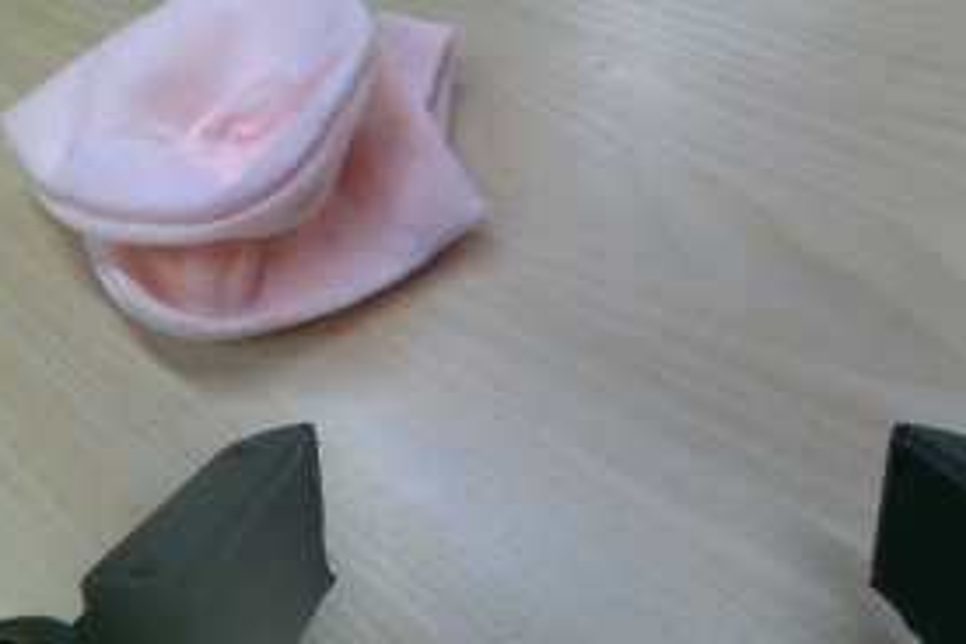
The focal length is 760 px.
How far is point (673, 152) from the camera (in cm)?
16.6
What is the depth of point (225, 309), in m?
0.148
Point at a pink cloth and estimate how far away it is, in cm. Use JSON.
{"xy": [229, 145], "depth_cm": 16.5}
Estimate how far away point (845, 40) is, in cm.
17.9
